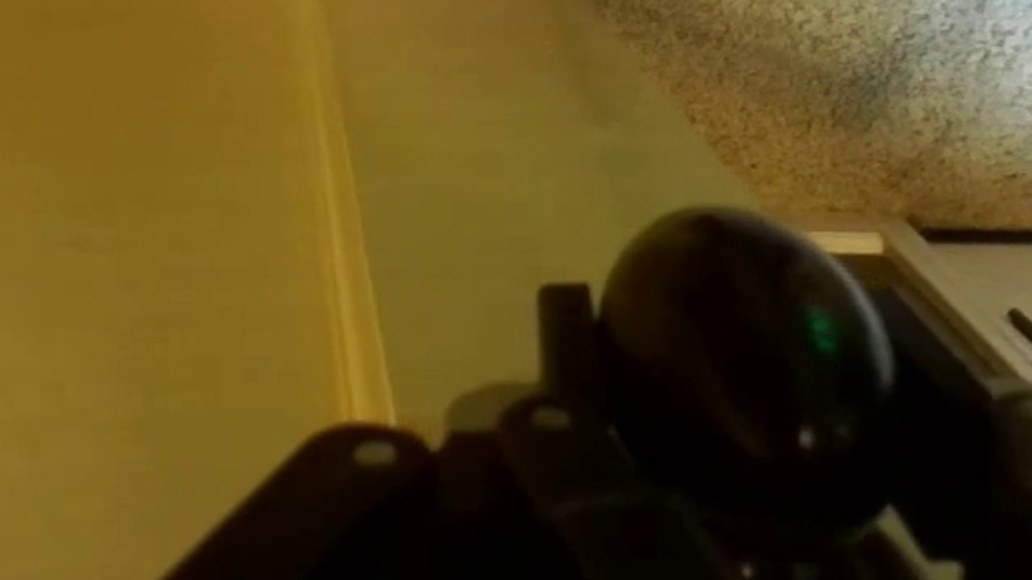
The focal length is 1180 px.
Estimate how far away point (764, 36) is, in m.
1.134
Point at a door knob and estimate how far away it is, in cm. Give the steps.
Position in the image: (737, 330)
Edges: (600, 323), (890, 402)
Apparent span = √((890 - 600)² + (402 - 323)²) = 301 px
True span ≈ 3.6 cm
Distance = focal length × true span / apparent span = 1180 × 3.6 / 301 = 14.1 cm
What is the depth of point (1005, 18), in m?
1.165
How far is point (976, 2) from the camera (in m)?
1.151
